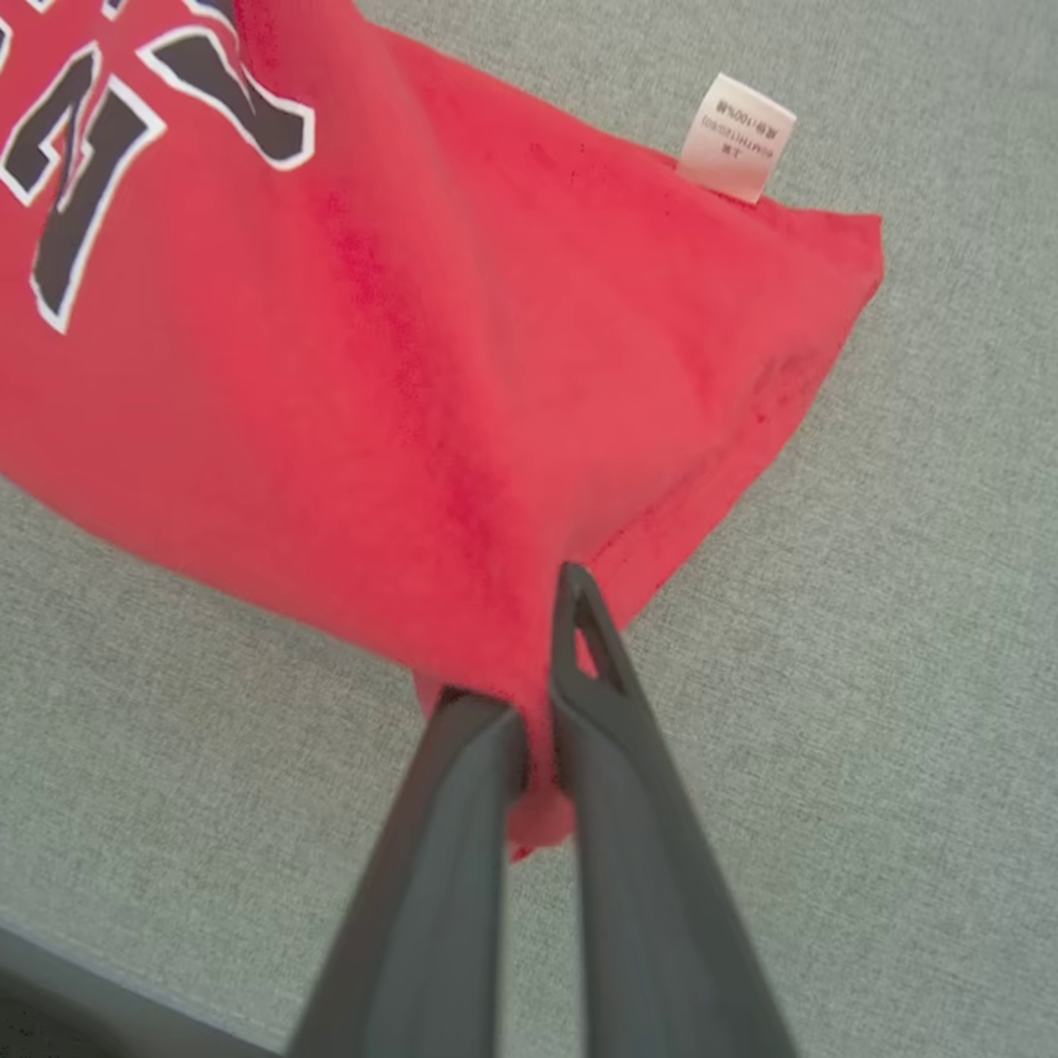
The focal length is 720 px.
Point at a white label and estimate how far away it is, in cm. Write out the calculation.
Pixel: (732, 144)
Edge pixels: (694, 121), (776, 161)
Apparent span = sqrt((776 - 694)^2 + (161 - 121)^2) = 91 px
Actual span: about 2.7 cm
Distance from the camera = focal length * actual span / apparent span = 720 * 2.7 / 91 = 21.4 cm
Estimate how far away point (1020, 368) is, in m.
0.233
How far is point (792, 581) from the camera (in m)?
0.214
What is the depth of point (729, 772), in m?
0.206
